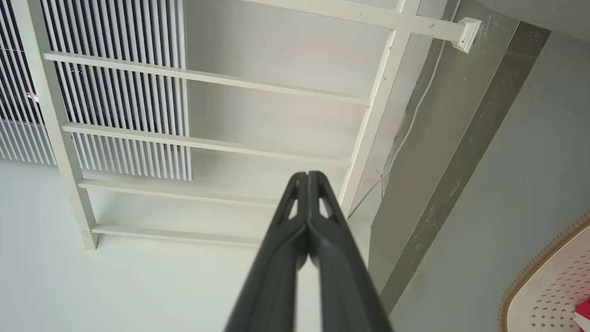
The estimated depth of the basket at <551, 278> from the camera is 38.0 centimetres.
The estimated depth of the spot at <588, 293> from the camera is 38.3 centimetres.
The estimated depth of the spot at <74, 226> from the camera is 105.9 centimetres.
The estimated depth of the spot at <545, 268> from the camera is 37.4 centimetres.
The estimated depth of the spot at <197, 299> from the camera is 102.1 centimetres.
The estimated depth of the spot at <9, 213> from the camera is 104.6 centimetres.
